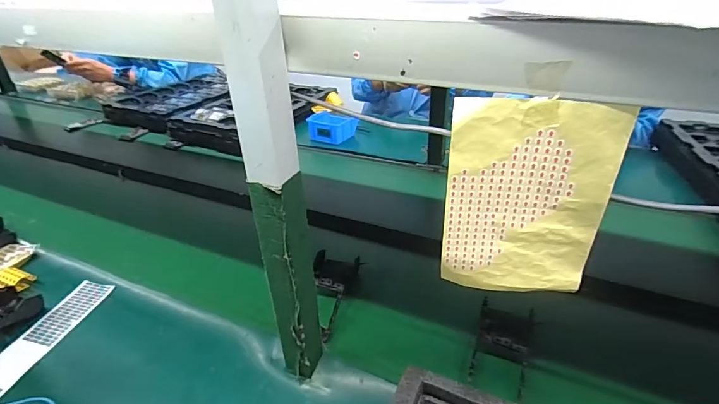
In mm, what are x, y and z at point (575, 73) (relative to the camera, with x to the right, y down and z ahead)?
(150, -89, 280)

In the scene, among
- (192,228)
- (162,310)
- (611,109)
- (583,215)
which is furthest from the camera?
(192,228)

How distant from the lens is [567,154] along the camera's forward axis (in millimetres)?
310

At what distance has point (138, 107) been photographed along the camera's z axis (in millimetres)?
1486

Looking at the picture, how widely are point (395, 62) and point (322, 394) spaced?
1.426 feet

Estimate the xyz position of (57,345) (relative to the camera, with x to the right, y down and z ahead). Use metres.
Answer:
(-0.473, 0.225, 0.635)

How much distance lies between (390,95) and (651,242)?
953 mm

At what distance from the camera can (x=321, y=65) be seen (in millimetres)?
361

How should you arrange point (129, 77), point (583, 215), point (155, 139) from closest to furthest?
1. point (583, 215)
2. point (155, 139)
3. point (129, 77)

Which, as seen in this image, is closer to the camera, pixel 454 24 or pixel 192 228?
pixel 454 24

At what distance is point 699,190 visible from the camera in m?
0.933

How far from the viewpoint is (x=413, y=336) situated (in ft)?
2.132

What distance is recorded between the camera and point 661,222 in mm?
989

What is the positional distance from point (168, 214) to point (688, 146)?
1.691 meters

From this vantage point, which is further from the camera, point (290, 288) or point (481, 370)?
point (481, 370)

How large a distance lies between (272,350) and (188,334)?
0.482 feet

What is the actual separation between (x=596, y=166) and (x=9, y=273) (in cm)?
94.5

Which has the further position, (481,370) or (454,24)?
(481,370)

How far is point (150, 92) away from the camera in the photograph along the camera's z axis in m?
1.651

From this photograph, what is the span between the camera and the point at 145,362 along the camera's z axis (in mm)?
599

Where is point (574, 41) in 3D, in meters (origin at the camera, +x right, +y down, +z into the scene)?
(0.143, -0.107, 0.271)

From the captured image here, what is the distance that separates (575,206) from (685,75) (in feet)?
0.380

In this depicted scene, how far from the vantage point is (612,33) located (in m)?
0.257
